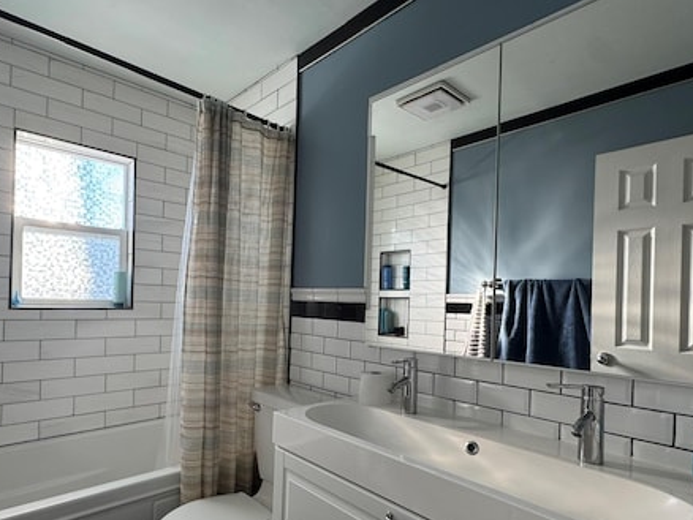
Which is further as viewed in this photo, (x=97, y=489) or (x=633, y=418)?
(x=97, y=489)

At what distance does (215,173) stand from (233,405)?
1.05m

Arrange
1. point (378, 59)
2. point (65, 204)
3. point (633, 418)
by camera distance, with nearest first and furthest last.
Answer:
point (633, 418)
point (378, 59)
point (65, 204)

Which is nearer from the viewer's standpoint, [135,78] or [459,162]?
[459,162]

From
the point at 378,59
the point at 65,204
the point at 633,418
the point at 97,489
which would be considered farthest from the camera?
the point at 65,204

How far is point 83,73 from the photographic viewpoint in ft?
7.95

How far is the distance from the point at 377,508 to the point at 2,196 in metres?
2.33

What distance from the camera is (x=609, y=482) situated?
107cm

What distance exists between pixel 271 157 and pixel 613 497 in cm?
190

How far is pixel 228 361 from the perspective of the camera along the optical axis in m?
1.90

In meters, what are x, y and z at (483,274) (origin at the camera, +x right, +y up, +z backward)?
(0.46, -0.06, -1.53)

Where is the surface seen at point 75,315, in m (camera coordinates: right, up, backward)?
(-1.57, -0.32, -2.31)

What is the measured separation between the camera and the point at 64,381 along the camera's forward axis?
2236 millimetres

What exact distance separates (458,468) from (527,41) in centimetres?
138

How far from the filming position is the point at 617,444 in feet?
4.01

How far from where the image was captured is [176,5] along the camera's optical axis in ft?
6.40

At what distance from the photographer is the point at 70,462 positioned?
2.19 m

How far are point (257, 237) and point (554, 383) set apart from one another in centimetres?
139

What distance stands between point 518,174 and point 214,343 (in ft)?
4.44

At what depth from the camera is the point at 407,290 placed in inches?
69.2

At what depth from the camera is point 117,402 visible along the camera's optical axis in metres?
2.44

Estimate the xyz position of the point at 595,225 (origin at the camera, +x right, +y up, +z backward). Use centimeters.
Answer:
(69, 9, -130)

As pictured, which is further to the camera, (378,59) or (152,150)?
(152,150)
